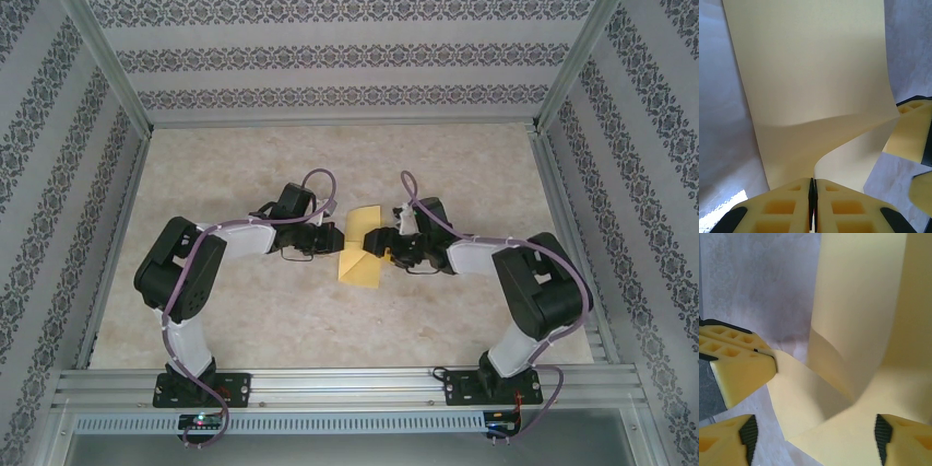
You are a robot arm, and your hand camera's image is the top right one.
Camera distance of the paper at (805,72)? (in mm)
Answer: That's 130 millimeters.
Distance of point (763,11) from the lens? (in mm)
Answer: It's about 110 millimeters away.
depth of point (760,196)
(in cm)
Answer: I'd say 7.0 centimeters.
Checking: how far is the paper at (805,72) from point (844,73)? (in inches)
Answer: 1.5 inches or so.
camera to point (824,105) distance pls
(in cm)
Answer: Point (824,105) sits about 14.2 centimeters away.
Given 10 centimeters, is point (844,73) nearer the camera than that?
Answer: no
